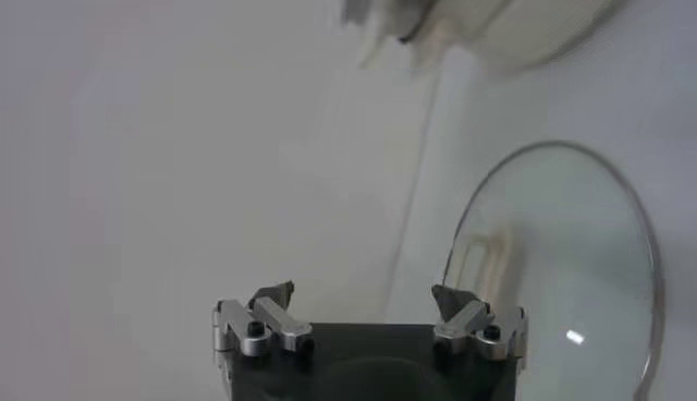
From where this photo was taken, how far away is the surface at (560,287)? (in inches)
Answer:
Around 12 in
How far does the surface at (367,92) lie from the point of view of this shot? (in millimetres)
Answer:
Around 682 mm
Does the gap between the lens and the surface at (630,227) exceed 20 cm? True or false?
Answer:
True
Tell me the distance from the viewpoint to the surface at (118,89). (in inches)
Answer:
Around 25 in
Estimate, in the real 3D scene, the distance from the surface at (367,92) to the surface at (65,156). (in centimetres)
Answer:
Around 56 cm
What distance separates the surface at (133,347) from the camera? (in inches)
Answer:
Around 27 in
